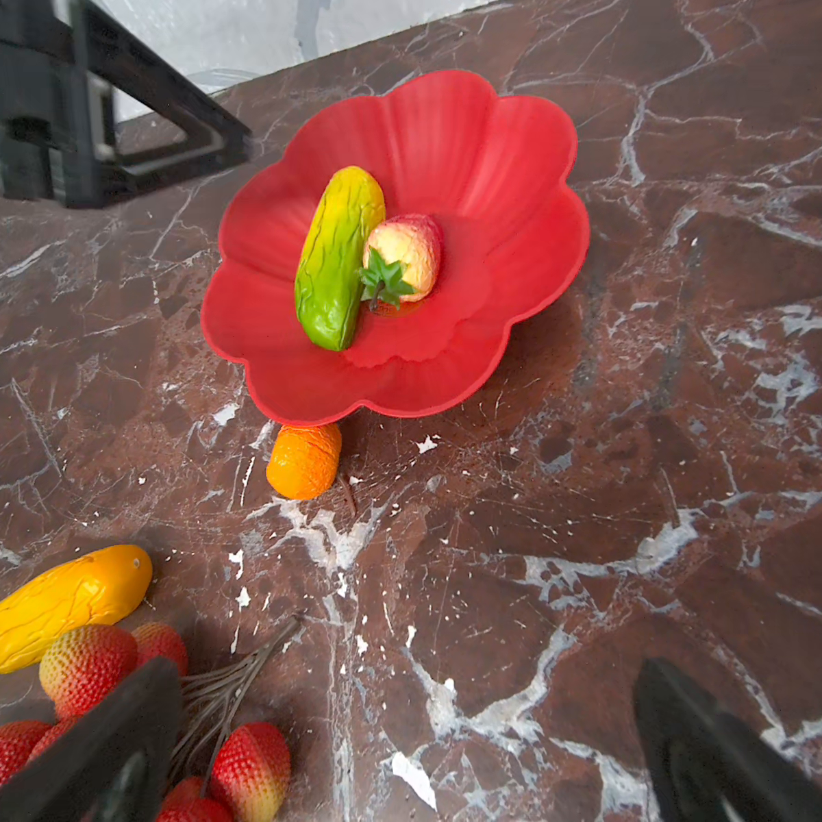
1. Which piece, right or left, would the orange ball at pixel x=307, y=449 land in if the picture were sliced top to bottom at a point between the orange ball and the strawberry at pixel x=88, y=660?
right
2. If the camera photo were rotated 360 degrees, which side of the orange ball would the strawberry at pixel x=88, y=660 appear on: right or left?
left
